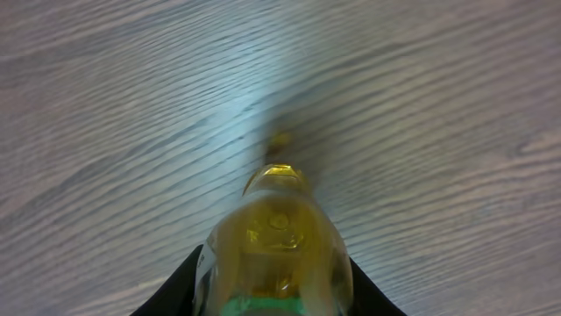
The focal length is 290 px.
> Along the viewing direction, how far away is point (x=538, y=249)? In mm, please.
Approximately 266 mm.
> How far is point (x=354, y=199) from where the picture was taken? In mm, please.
About 254 mm.
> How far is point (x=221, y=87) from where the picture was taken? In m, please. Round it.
0.23 m.
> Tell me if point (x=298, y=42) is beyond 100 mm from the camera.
Yes.
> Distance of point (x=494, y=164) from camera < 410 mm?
Yes.
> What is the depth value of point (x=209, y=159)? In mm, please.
Around 245 mm.
